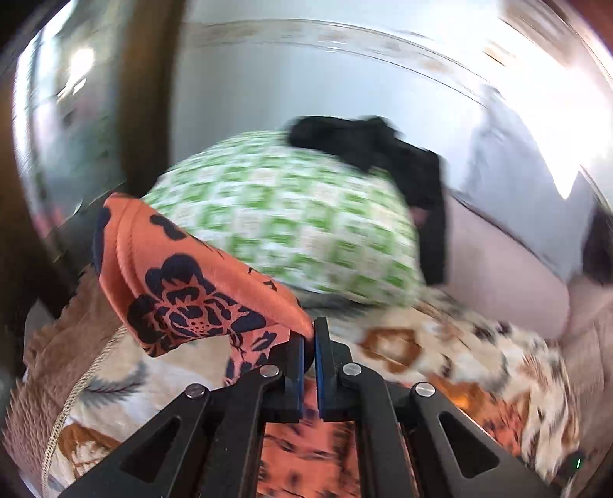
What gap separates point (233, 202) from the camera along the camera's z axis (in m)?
0.351

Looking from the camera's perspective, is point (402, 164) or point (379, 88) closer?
point (402, 164)

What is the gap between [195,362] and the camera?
0.295 m

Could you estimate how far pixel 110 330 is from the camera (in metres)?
0.272

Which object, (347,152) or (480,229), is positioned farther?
(480,229)

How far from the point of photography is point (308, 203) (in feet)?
1.198

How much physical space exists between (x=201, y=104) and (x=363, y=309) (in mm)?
903

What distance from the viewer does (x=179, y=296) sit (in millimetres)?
100

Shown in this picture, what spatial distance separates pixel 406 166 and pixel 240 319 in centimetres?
47.0

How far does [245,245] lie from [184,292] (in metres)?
0.253

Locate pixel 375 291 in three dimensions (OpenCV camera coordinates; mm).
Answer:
(118, 71, 387)

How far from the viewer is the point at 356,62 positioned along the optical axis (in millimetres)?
533

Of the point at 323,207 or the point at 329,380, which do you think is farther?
the point at 323,207

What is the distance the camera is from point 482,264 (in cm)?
46.5

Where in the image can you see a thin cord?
(70, 399)

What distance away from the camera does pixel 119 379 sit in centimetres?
22.3

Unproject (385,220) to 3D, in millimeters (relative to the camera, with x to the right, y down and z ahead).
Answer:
(136, -50, 391)

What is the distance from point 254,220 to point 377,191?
0.232 meters
